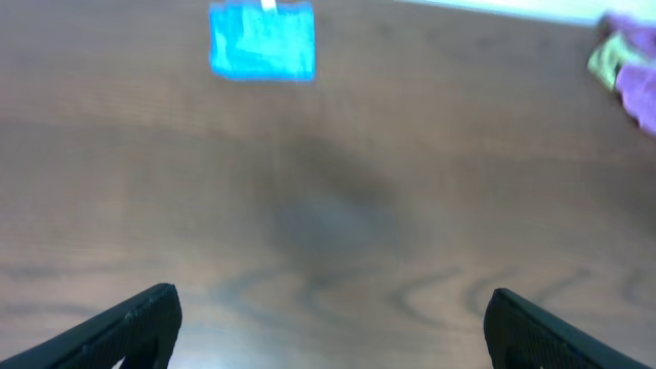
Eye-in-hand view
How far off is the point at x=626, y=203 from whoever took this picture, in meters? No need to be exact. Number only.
0.52
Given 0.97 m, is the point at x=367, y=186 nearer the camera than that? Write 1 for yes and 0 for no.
1
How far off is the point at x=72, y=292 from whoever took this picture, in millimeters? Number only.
357
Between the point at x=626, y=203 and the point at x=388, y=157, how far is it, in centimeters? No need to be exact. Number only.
39
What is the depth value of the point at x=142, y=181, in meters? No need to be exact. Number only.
0.42
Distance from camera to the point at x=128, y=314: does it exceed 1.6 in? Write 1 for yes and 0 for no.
1
